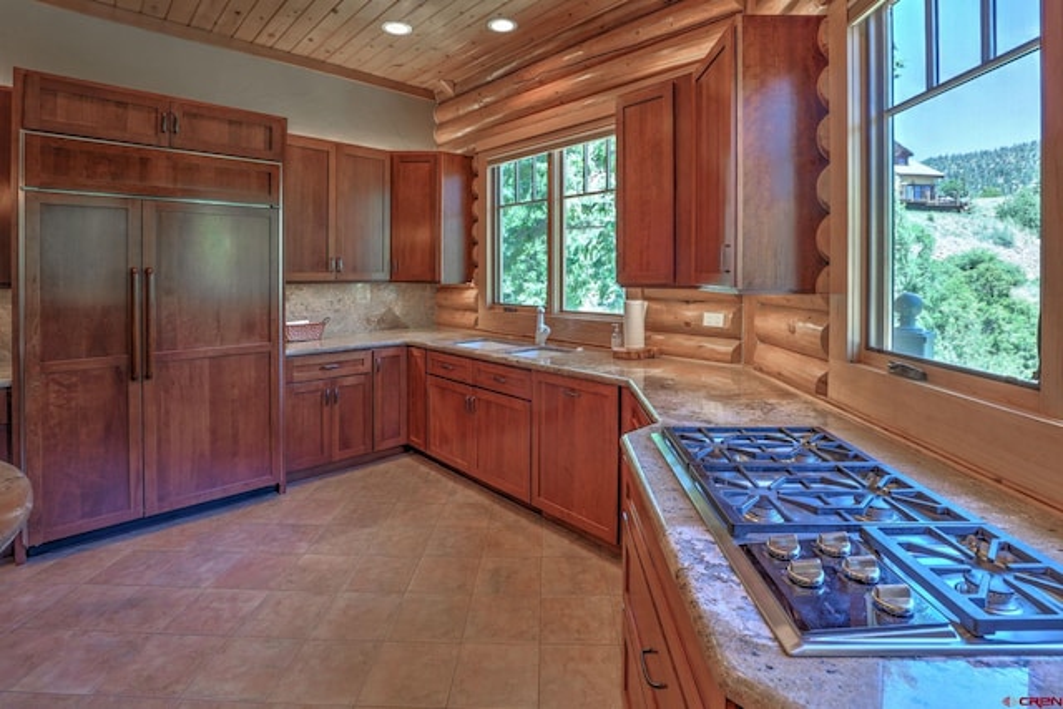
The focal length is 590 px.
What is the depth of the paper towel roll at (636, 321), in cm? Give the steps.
Opposite edges: (636, 299), (633, 349)
Real size ≈ 28.6 cm
Apparent size = √((636 − 633)² + (349 − 299)²) = 50 px
Distance from the camera = focal length × real size / apparent size = 590 × 28.6 / 50 = 337.5 cm
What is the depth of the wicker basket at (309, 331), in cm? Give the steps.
Opposite edges: (285, 332), (325, 329)
Real size ≈ 29.4 cm
Apparent size = √((325 − 285)² + (332 − 329)²) = 40 px
Distance from the camera = focal length × real size / apparent size = 590 × 29.4 / 40 = 433.6 cm
